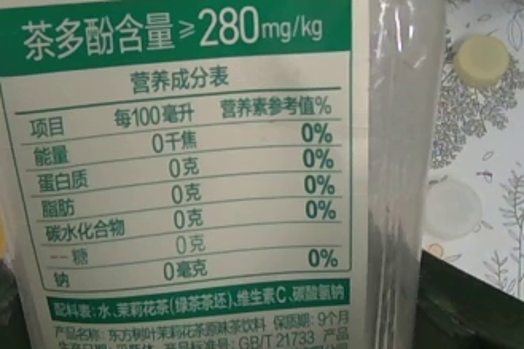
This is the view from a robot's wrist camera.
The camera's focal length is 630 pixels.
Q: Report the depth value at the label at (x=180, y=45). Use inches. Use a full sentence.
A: The distance from the camera to the label at (x=180, y=45) is 2.7 in.
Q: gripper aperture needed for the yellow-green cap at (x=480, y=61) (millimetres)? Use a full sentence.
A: To fit around the yellow-green cap at (x=480, y=61), the fingers should spread 31 mm.
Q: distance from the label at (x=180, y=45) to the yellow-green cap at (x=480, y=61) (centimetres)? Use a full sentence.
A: Between the label at (x=180, y=45) and the yellow-green cap at (x=480, y=61), the distance is 34.1 cm.
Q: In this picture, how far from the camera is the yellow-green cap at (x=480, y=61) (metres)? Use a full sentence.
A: The yellow-green cap at (x=480, y=61) lies at roughly 0.369 m from the camera.
